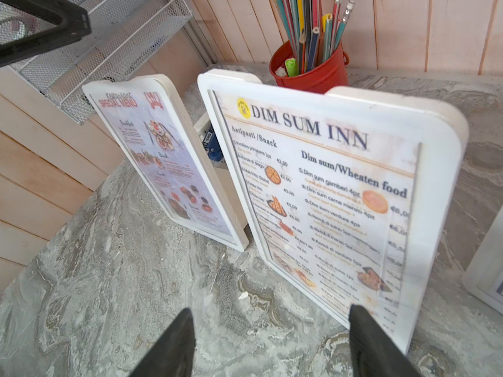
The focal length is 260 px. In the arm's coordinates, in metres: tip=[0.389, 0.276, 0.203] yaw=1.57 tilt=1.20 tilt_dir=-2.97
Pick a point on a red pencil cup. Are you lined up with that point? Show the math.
Red pencil cup: pixel (328, 76)
Going straight down, the gripper lands at: (361, 374)
Offset right in the picture ≈ 0.035 m (measured in the arm's xy plane; from this camera angle, the point appears left of the landing spot)
Offset up in the picture ≈ 0.268 m
Picture right, in the arm's axes = (cos(yaw), sin(yaw)) = (cos(1.57), sin(1.57)) = (0.001, 1.000)
Picture up, in the arm's axes = (-sin(yaw), cos(yaw)) = (-1.000, 0.001)
Move = offset right · picture right + offset up · picture up = 0.035 · (0.001, 1.000) + 0.268 · (-1.000, 0.001) = (-0.268, 0.035) m
Target = tip + move = (0.389, 0.276) + (-0.268, 0.035) = (0.121, 0.311) m
Length of the move = √((-0.268)² + 0.035²) = 0.270 m
Lined up (within 0.02 m)? 0.270 ≥ 0.02, so no
